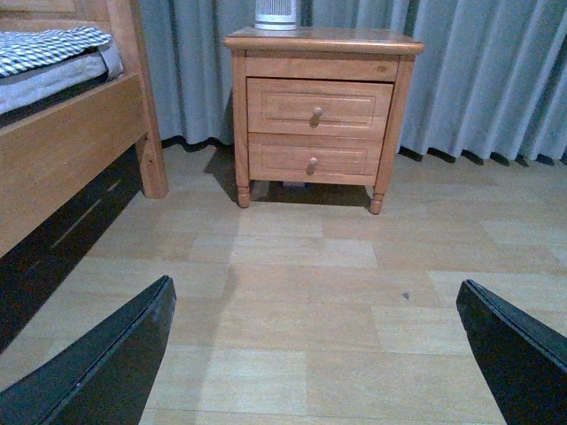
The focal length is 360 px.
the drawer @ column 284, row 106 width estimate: 13 cm.
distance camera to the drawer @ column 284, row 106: 89 cm.
